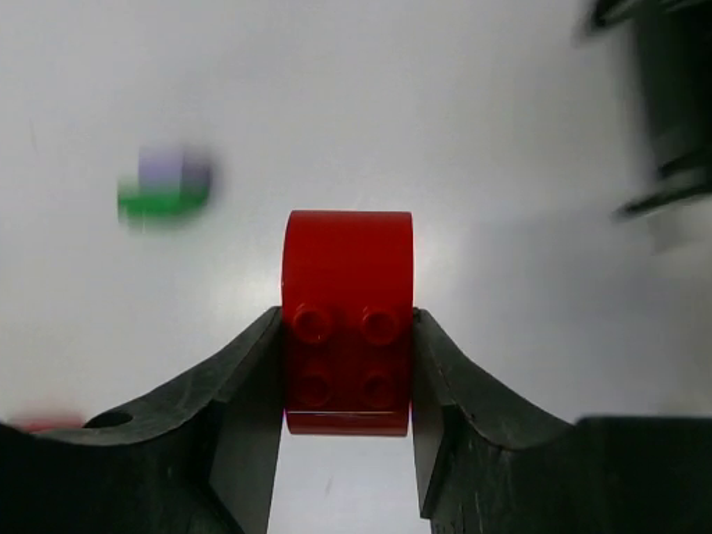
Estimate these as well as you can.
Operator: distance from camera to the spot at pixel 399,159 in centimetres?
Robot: 33.7
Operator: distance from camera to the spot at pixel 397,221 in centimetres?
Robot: 13.6
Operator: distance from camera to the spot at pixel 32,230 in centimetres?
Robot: 42.5
